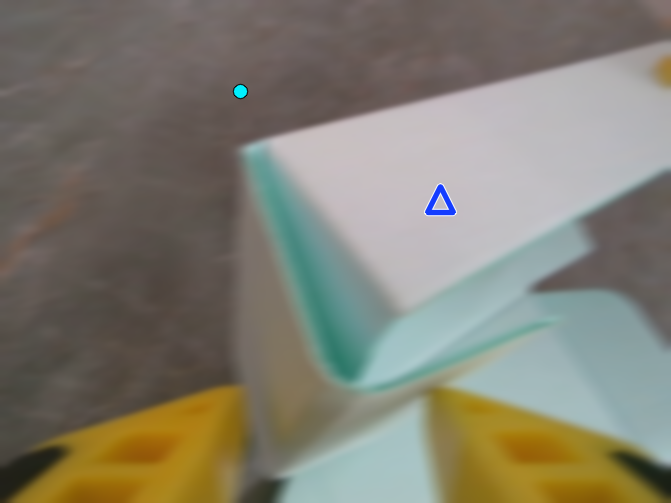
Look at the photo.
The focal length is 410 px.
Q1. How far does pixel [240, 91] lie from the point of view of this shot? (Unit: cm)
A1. 19.4 centimeters.

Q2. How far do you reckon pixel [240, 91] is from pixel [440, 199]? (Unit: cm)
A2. 15.8 centimeters.

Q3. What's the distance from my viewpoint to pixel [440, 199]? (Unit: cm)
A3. 6.5 centimeters.

